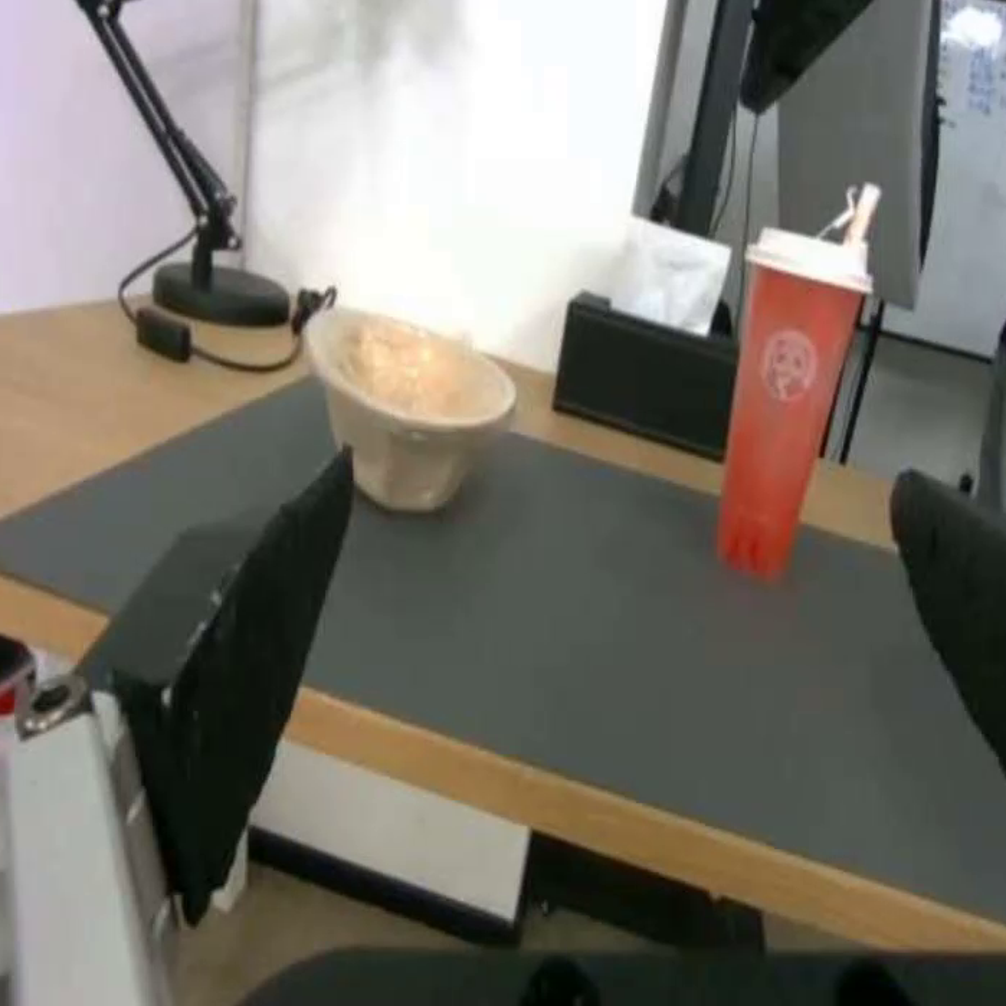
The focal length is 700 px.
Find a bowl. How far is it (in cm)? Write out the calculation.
Location: (406, 454)
Edge pixels: (303, 331), (472, 461)
Span in the image = √((472 - 303)² + (461 - 331)²) = 213 px
Physical span ≈ 13.6 cm
Depth = focal length × physical span / span in the image = 700 × 13.6 / 213 = 44.7 cm
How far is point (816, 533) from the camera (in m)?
0.638
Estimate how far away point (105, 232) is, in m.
0.973
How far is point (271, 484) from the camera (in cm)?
46.6
